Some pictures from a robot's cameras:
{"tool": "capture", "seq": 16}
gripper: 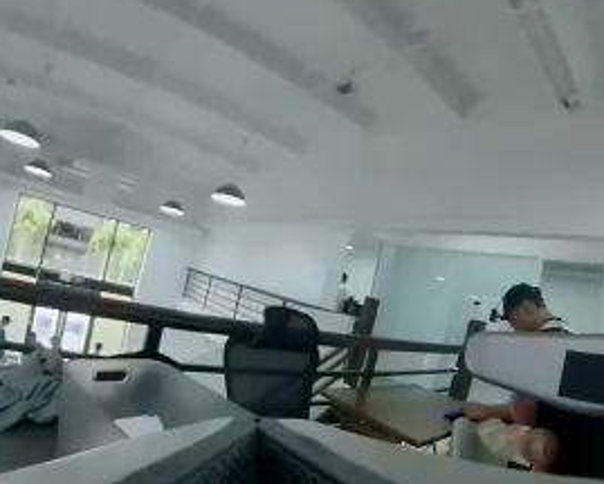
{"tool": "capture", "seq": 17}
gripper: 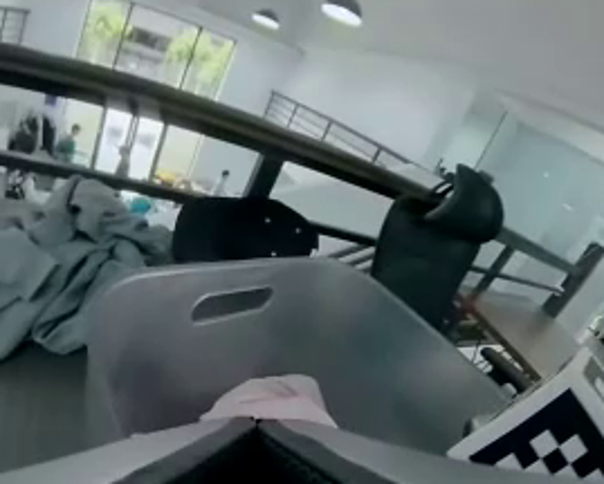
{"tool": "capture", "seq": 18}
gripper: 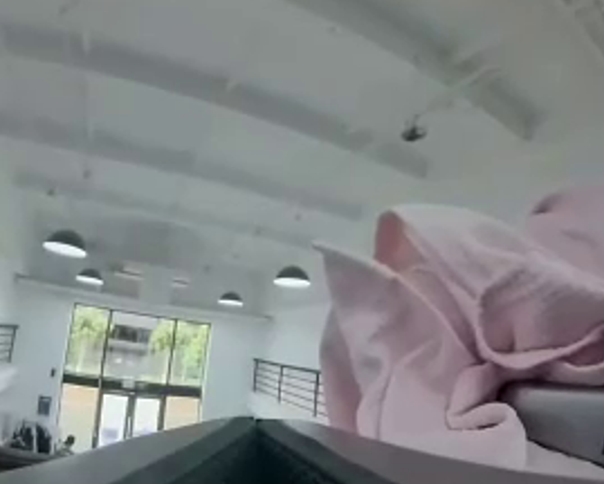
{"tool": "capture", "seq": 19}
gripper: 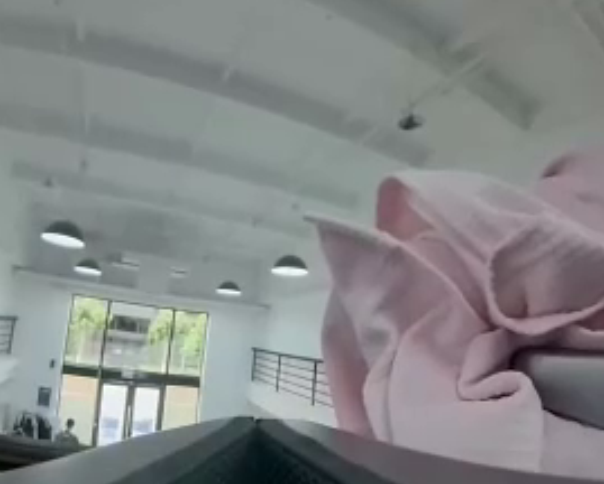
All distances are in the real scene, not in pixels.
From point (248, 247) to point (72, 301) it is 3.7 m.
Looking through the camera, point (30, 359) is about 4.9 m away.
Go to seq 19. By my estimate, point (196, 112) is 3.6 m from the camera.
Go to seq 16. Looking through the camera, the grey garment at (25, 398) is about 0.6 m away.
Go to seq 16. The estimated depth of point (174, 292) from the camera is 7.1 m.
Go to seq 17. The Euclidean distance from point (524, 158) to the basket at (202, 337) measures 5.5 m.
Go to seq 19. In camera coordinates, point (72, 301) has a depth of 5.6 m.
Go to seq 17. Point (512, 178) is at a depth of 4.6 m.
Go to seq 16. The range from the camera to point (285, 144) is 5.5 m.
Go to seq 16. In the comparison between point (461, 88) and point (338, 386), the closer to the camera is point (338, 386).
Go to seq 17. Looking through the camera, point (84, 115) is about 5.5 m away.
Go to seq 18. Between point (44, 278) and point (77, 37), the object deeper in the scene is point (44, 278).
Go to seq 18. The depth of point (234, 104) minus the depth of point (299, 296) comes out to -3.5 m.
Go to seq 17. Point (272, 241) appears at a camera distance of 0.7 m.
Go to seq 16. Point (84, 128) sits 5.3 m from the camera.
